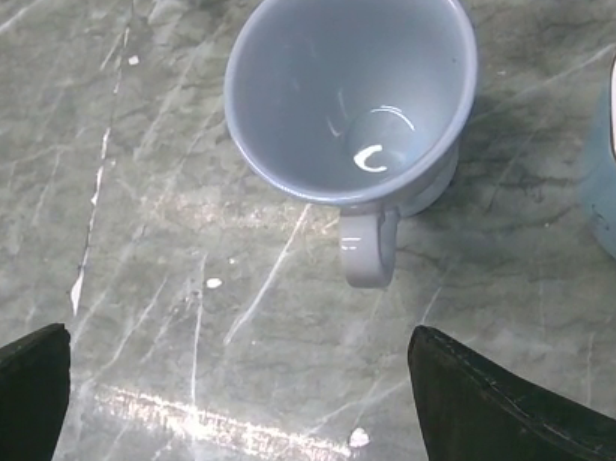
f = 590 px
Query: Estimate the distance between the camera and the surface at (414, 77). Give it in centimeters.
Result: 25
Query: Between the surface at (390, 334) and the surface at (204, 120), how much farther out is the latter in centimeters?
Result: 5
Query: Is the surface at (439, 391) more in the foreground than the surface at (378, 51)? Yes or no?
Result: Yes
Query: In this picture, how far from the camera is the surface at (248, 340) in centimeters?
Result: 30
